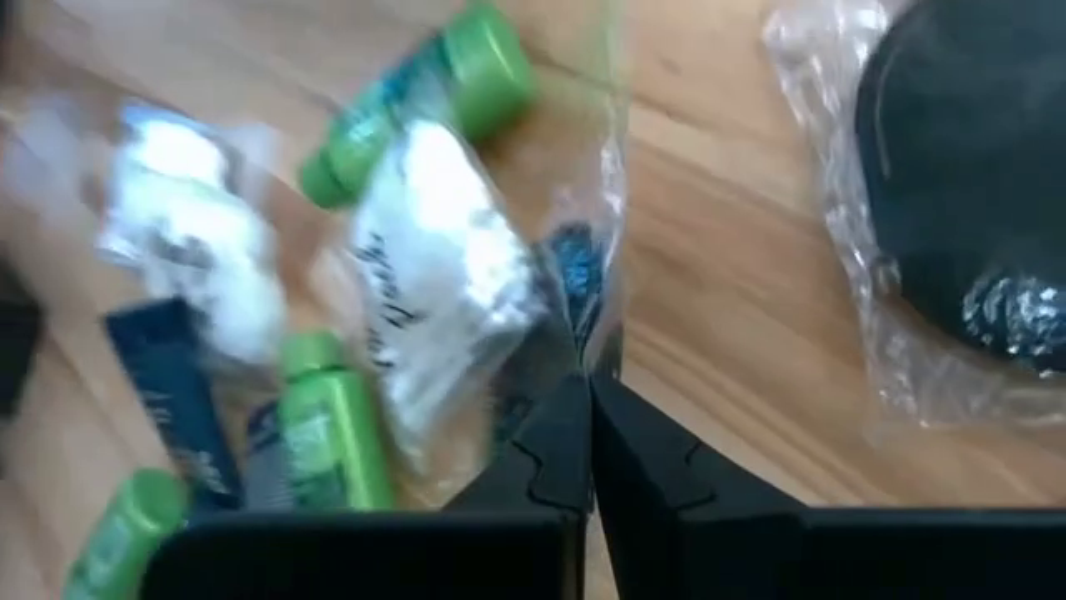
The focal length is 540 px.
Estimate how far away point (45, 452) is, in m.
0.342
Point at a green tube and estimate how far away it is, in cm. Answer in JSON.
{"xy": [338, 467], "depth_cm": 18.7}
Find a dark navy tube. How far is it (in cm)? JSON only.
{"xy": [150, 327], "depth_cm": 22.3}
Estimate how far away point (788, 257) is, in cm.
14.2
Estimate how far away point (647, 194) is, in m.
0.162
